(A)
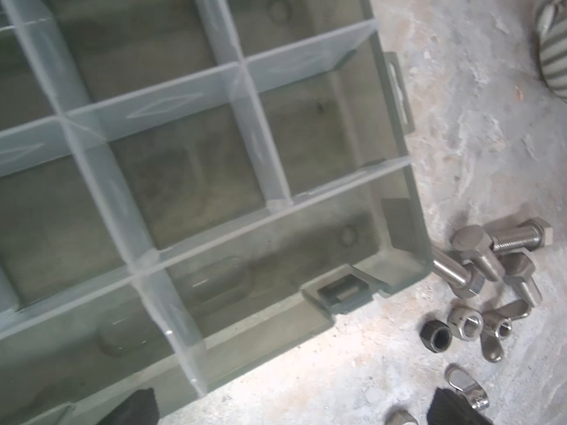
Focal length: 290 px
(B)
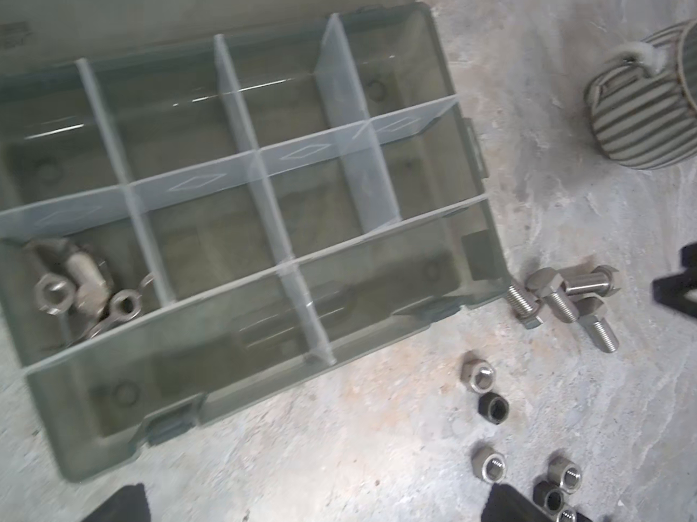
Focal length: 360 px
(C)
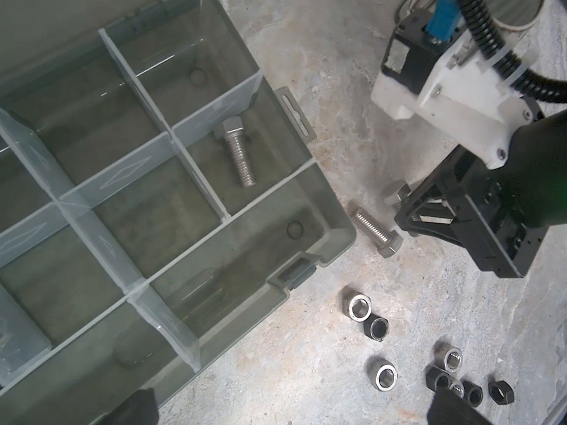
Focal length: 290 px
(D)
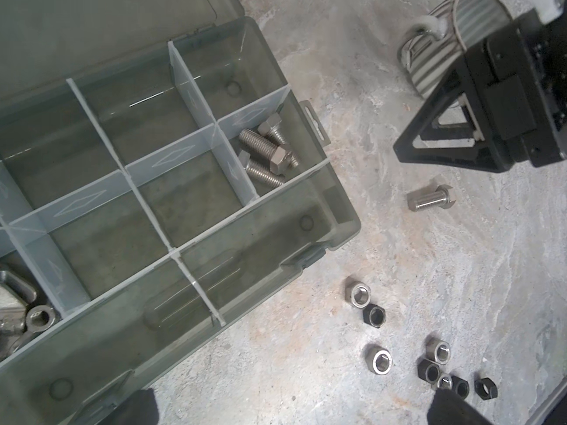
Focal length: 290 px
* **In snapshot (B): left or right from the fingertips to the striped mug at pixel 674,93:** Right
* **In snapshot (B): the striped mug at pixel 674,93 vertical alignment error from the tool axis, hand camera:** Up by 9.2 centimeters
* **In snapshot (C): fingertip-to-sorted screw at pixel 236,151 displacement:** Left by 4.4 centimeters / up by 3.7 centimeters / forward by 17.7 centimeters
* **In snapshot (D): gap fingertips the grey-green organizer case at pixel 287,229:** 20.6 centimeters
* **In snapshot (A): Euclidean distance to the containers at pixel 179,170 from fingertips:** 13.6 centimeters
